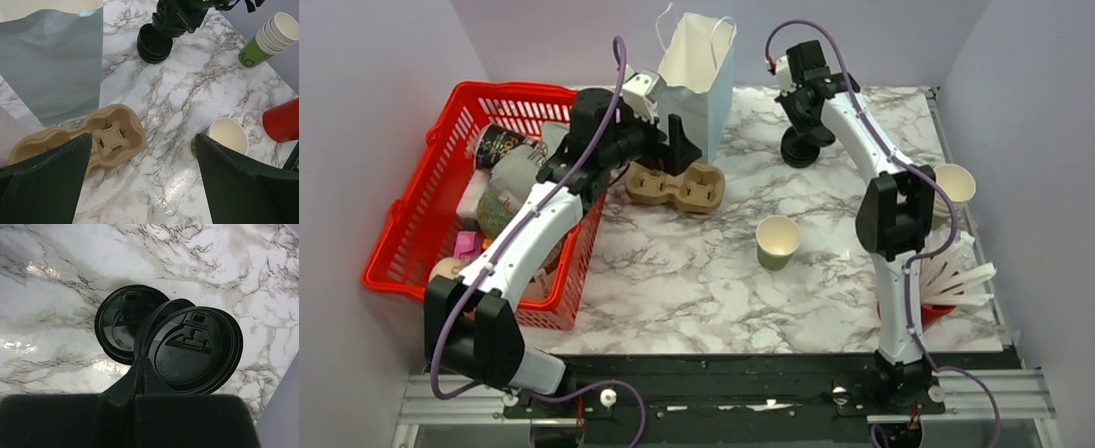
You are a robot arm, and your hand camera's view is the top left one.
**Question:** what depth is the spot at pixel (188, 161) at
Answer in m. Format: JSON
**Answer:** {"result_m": 0.428}

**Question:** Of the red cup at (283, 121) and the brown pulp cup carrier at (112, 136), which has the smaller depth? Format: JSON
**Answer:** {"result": "brown pulp cup carrier"}

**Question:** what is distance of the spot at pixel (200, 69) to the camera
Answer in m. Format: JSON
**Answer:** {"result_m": 0.538}

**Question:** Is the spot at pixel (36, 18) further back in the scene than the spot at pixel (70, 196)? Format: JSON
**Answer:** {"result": true}

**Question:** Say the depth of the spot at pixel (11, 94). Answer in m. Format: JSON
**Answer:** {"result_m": 0.366}

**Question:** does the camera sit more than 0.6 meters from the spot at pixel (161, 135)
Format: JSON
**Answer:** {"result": false}

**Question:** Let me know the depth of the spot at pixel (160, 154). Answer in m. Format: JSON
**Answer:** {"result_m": 0.413}

